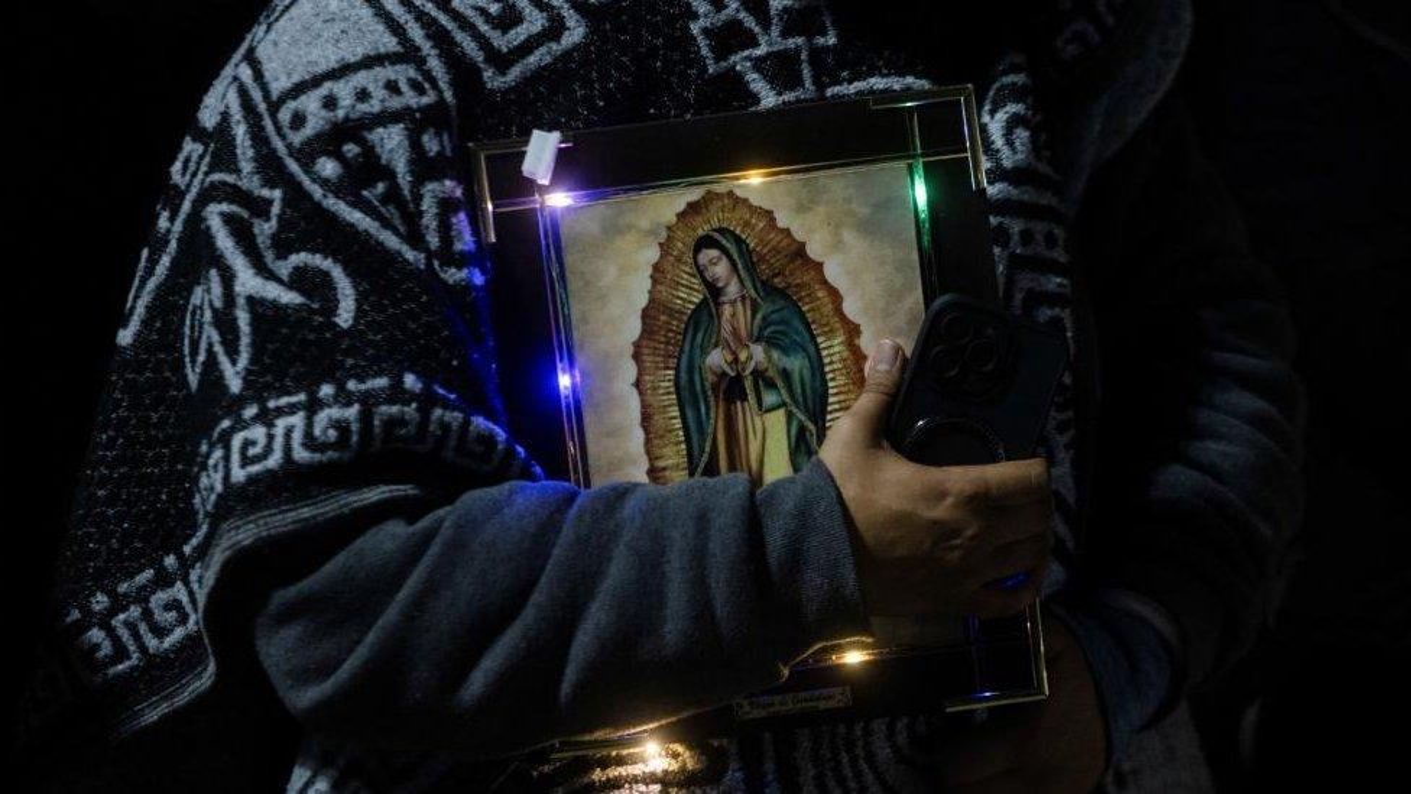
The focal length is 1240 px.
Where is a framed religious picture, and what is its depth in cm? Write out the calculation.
Pixel: (746, 330)
Opposite edges: (638, 126), (946, 707)
Size in pixels = √((946 − 638)² + (707 − 126)²) = 658 px
Real size ≈ 36.5 cm
Distance = focal length × real size / size in pixels = 1240 × 36.5 / 658 = 68.8 cm
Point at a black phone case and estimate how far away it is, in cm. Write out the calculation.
Pixel: (976, 385)
Opposite edges: (908, 459), (1034, 323)
Size in pixels = √((1034 − 908)² + (459 − 323)²) = 185 px
Real size ≈ 9.8 cm
Distance = focal length × real size / size in pixels = 1240 × 9.8 / 185 = 65.7 cm
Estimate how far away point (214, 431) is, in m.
0.643
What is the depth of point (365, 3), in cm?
69.5
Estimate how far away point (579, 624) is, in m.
0.613
